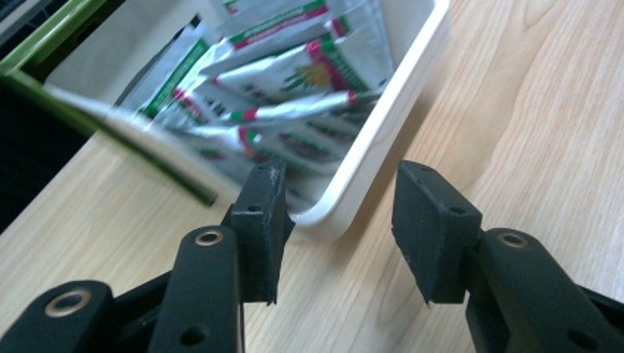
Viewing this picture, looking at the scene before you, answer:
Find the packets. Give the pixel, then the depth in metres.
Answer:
(295,72), 0.155 metres

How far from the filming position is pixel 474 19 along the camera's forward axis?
0.693ft

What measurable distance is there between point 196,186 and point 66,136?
2.077 metres

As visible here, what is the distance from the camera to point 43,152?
175.0 cm

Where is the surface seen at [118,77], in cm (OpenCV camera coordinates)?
(-11.1, -5.7, 18.2)

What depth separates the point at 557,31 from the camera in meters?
0.176

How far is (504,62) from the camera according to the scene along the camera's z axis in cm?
18.1

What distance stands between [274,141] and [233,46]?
7.2 cm

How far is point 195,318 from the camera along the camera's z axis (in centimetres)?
5.1

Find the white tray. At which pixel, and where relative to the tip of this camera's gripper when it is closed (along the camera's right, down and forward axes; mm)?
(383, 125), offset (19, -28, 13)

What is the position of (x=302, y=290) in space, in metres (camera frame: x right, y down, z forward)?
(-0.005, 0.058, 0.162)

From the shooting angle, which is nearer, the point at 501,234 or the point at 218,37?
the point at 501,234

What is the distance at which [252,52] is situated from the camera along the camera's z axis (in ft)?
0.548

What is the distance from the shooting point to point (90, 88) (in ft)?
0.568

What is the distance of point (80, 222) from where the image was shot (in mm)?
318

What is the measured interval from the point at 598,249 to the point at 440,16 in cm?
11.1

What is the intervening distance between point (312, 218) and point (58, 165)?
225.2cm

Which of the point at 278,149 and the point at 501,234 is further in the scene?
the point at 278,149

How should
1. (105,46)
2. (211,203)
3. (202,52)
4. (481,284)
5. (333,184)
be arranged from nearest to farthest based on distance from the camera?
1. (481,284)
2. (333,184)
3. (105,46)
4. (202,52)
5. (211,203)
